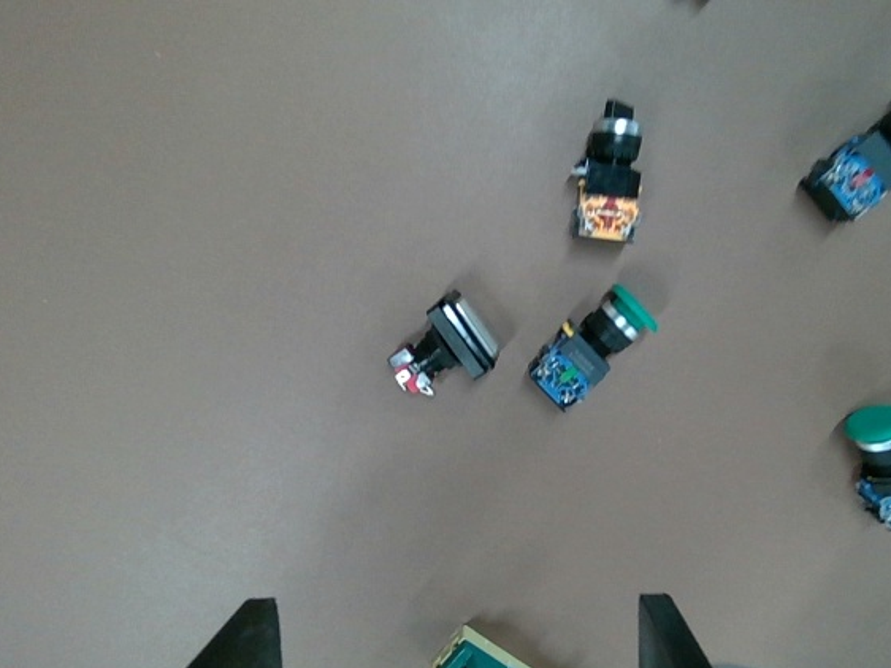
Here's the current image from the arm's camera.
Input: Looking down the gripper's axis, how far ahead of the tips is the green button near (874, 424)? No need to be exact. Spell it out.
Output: twenty-two centimetres
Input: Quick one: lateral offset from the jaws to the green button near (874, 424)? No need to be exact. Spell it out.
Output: right twenty-five centimetres
